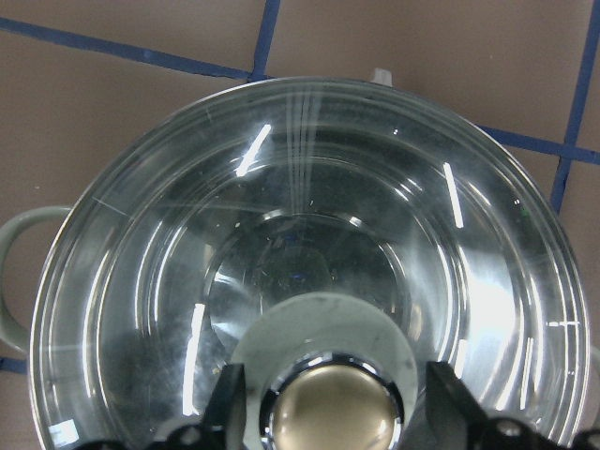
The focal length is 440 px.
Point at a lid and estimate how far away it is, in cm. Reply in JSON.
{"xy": [311, 145], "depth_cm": 21.3}
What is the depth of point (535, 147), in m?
0.325
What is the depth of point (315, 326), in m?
0.149
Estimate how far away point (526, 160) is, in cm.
32.6
